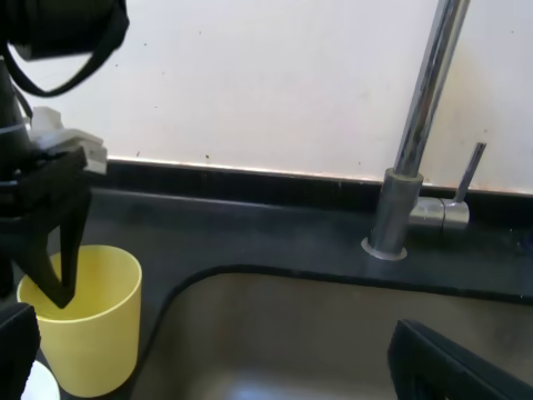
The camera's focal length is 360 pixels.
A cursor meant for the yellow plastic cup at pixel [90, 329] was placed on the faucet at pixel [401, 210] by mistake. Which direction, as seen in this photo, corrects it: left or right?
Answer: Left.
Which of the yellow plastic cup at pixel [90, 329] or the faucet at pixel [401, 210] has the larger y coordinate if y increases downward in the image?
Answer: The yellow plastic cup.
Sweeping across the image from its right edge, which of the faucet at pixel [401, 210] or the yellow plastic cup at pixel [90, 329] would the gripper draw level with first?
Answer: The faucet.
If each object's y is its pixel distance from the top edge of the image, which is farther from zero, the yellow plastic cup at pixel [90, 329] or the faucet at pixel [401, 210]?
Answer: The yellow plastic cup.
